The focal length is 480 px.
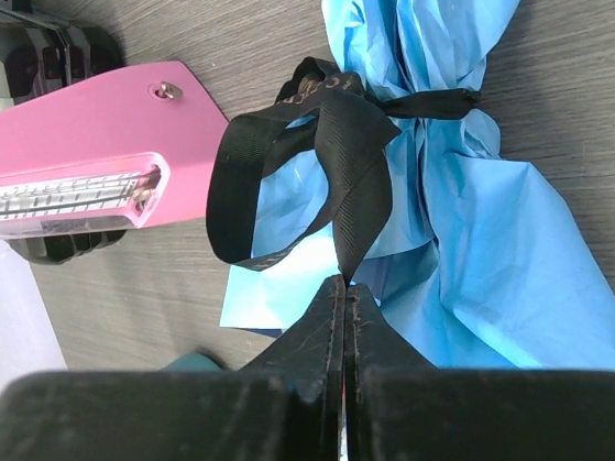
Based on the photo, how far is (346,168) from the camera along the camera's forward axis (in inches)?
6.20

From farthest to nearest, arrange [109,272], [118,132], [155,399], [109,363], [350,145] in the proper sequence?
[109,363] > [109,272] > [118,132] > [350,145] > [155,399]

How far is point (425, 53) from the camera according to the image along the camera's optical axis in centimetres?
17.8

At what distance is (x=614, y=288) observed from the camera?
22.8 cm

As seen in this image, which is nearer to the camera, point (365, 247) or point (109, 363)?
point (365, 247)

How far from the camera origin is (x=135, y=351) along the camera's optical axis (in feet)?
2.021

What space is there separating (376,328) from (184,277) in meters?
0.413

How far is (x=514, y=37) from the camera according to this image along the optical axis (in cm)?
22.4

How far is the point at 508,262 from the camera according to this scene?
0.609 feet

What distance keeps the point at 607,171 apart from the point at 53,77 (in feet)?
1.312

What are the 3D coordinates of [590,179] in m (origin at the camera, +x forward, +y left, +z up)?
(0.220, -0.139, 0.025)

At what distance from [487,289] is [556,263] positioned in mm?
29

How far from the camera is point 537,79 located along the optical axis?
0.223m

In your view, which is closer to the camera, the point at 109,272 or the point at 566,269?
the point at 566,269

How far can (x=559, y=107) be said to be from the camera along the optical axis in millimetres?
220

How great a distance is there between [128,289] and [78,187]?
0.280 metres

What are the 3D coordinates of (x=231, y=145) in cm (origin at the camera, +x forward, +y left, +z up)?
(23.7, 3.6, 4.1)

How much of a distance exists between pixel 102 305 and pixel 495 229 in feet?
1.847

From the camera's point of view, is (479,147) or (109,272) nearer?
(479,147)

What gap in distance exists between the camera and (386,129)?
0.161m

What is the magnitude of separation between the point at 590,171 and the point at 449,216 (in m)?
0.082

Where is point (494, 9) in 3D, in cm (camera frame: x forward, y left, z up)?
(19.3, -7.9, 9.3)

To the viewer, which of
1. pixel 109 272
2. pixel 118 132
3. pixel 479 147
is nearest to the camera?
pixel 479 147
